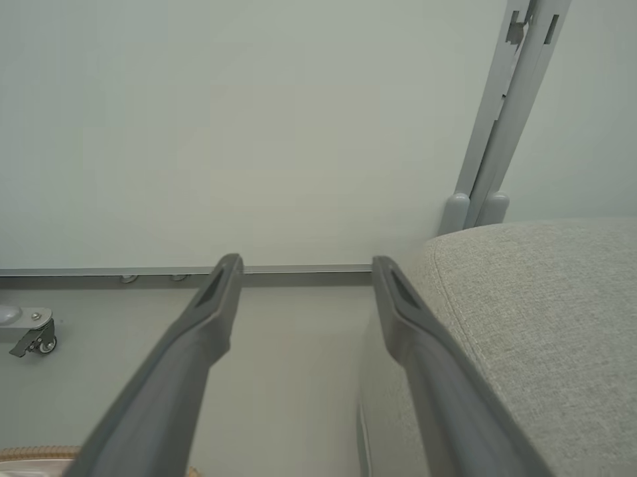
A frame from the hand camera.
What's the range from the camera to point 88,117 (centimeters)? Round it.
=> Its depth is about 46 centimeters.
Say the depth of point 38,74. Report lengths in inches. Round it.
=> Point 38,74 sits about 16 inches away.
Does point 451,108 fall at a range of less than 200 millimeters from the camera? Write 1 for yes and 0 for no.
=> 0
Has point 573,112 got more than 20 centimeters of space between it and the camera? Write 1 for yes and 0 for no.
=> 1
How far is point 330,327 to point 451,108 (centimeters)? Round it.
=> About 43 centimeters, straight-line.
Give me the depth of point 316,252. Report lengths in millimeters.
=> Roughly 637 millimeters.
